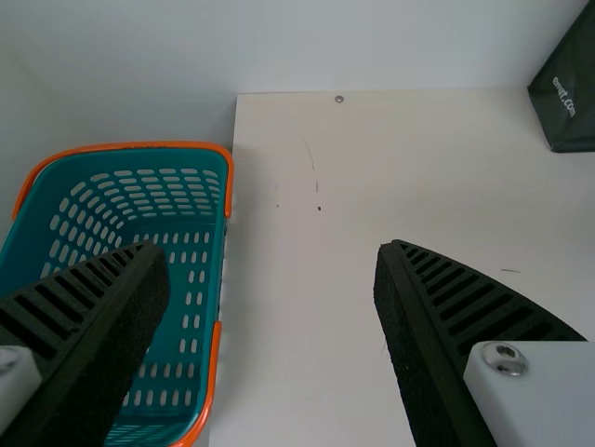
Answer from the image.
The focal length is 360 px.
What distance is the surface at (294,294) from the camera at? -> 442 mm
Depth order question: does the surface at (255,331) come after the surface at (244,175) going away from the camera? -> No
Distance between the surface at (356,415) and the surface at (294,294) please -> 147 mm
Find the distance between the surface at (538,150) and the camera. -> 534 mm
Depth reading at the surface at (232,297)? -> 441 mm
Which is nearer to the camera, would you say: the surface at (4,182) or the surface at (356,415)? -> The surface at (356,415)
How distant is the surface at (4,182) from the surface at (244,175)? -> 349 mm
